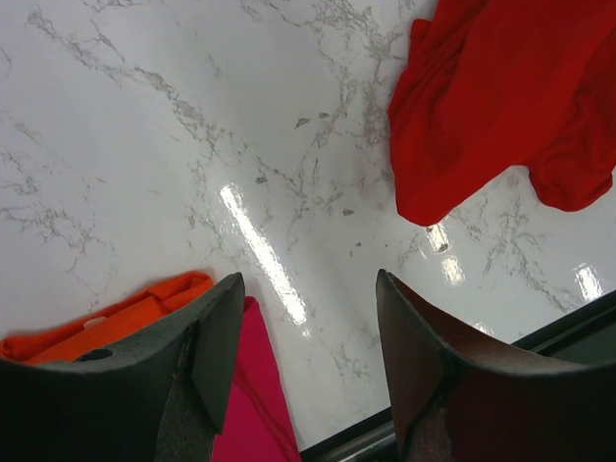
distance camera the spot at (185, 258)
0.357 m.

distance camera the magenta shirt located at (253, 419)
0.335 m.

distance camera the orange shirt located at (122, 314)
0.342 m.

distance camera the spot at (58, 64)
0.310 m.

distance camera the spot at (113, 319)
0.342 m.

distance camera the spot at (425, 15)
0.330 m.

